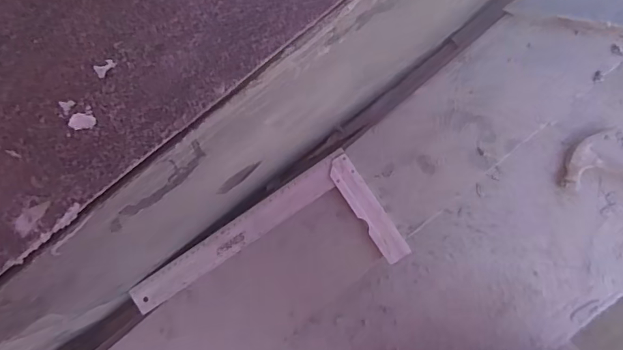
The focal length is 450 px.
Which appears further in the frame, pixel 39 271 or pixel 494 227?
pixel 494 227

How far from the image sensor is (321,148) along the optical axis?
2.127 feet

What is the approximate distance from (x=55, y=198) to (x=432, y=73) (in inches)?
19.26

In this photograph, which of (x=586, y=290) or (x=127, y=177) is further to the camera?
(x=586, y=290)

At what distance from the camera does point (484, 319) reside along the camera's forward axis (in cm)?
66.6

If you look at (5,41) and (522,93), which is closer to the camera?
(5,41)

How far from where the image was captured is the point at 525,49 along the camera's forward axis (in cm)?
59.7

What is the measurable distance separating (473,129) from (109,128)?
0.47 metres

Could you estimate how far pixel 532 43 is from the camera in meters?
0.59

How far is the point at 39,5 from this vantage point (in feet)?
0.99

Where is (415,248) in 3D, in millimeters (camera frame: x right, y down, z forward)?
(156, 110, 678)

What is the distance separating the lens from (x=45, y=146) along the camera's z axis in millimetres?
291

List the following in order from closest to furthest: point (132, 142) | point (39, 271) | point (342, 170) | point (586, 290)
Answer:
1. point (132, 142)
2. point (39, 271)
3. point (342, 170)
4. point (586, 290)

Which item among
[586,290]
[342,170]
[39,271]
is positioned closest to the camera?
[39,271]

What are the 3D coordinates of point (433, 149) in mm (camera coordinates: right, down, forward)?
(165, -34, 607)

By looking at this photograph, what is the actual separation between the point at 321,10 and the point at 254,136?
15.3 cm

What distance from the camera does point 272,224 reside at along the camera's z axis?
2.018 ft

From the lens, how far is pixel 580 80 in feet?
1.97

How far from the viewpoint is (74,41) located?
0.29m

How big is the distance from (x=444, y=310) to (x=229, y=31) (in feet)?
1.79

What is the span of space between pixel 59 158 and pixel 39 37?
0.08 m

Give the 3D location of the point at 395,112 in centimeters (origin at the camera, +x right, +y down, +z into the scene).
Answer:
(11.3, -8.5, 60.7)

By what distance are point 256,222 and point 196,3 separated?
14.64 inches
